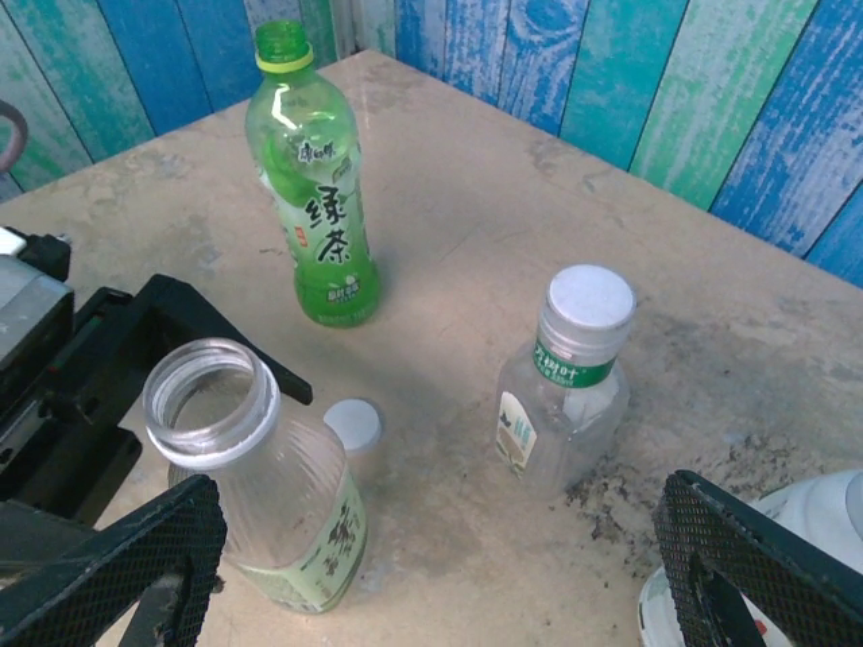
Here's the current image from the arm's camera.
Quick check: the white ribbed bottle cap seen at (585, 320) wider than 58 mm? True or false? False
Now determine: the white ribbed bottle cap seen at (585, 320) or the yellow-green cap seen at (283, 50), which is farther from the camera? yellow-green cap
